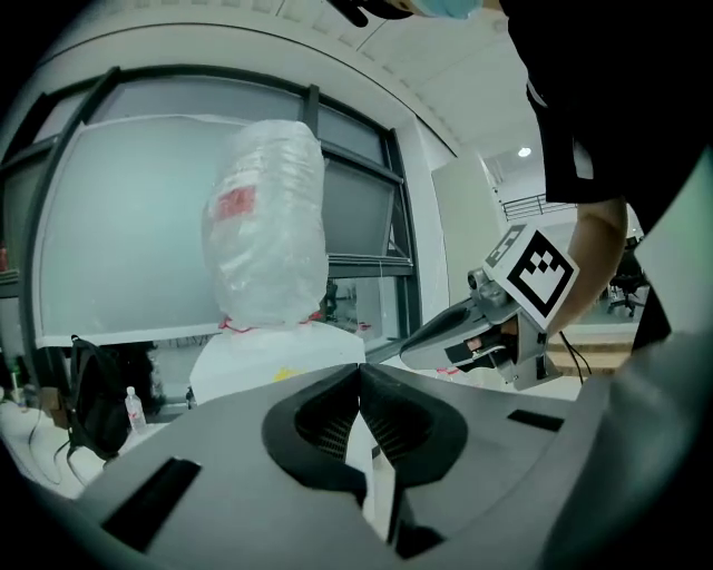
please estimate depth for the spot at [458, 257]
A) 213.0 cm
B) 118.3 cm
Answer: B
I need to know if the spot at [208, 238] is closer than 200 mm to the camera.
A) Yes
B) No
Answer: B
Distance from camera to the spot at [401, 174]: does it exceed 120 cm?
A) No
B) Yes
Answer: B
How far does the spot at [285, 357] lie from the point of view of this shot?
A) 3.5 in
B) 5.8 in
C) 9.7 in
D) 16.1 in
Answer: C
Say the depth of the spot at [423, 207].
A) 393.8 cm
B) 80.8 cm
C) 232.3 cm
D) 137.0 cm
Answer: D
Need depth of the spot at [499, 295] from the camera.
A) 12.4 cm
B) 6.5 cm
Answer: A
